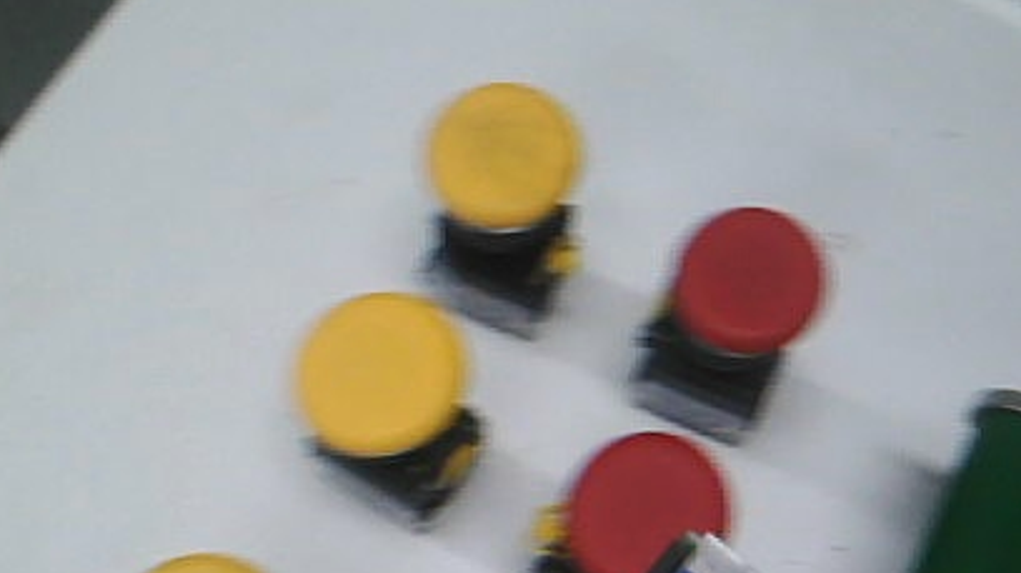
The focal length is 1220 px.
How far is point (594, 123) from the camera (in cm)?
38.3
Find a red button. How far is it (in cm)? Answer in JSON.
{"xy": [749, 289], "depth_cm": 28.9}
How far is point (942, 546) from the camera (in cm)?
28.7
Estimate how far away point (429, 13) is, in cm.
38.7
